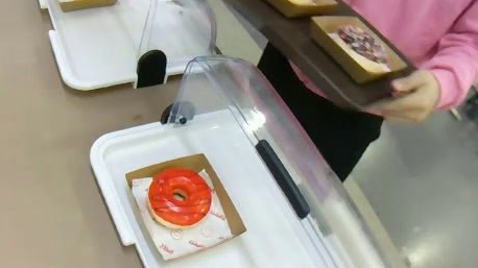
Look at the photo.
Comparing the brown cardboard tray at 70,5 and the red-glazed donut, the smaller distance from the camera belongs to the red-glazed donut.
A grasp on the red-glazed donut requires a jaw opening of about 88 millimetres.
